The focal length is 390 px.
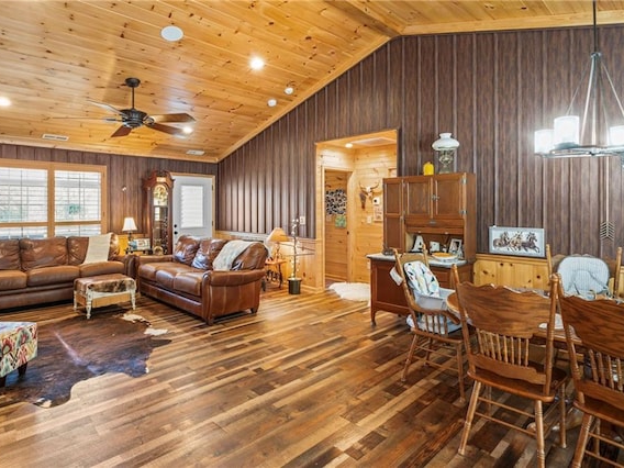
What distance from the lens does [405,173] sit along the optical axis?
555cm

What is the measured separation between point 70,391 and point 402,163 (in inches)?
183

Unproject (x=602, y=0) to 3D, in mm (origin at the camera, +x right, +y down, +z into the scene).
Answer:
(2721, -2188, 3786)

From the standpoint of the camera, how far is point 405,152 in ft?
18.2

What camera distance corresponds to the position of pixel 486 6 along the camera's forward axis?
435 cm

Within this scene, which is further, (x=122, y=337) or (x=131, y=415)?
(x=122, y=337)

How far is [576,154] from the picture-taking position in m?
2.90

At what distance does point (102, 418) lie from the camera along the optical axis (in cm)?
271

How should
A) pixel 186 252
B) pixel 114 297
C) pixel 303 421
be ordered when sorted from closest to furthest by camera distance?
pixel 303 421 < pixel 114 297 < pixel 186 252

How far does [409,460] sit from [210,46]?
4.93 metres

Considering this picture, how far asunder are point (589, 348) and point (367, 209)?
5927mm

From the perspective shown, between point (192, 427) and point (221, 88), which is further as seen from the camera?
point (221, 88)

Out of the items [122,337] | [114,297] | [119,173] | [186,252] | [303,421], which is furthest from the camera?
[119,173]

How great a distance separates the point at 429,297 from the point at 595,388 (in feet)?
4.65

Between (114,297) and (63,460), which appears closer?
(63,460)

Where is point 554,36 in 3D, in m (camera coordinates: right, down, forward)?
(2.63, -2.14, 4.37)

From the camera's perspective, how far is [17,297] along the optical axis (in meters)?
5.41

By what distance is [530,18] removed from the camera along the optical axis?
14.5ft

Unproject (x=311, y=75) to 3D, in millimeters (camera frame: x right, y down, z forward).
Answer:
(-13, -2555, 6354)

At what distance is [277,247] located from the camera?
7651mm

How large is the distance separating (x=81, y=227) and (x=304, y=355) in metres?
5.52

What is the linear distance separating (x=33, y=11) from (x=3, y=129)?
3074mm

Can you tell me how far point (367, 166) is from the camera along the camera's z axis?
25.3ft
